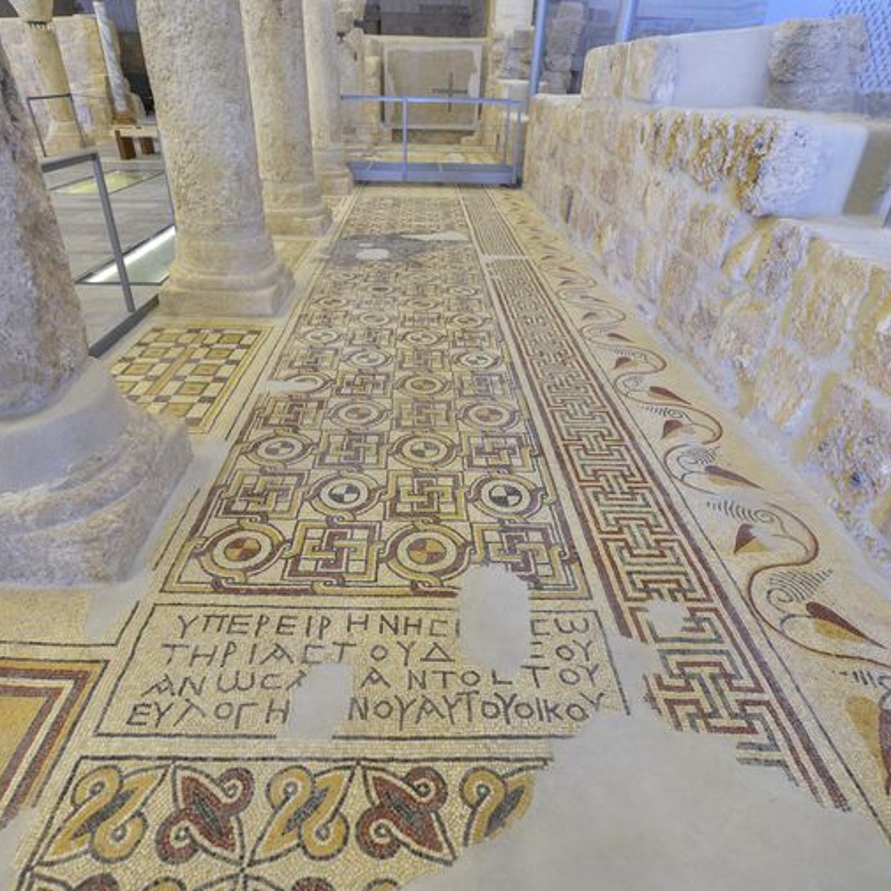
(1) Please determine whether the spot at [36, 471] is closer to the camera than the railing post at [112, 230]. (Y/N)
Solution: Y
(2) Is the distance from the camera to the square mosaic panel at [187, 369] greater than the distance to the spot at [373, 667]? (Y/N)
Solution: Y
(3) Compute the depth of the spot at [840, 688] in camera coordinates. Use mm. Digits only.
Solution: 1857
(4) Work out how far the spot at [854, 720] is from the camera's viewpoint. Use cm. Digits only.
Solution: 179.1
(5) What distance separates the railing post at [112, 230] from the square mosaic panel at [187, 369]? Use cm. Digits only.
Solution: 92.4
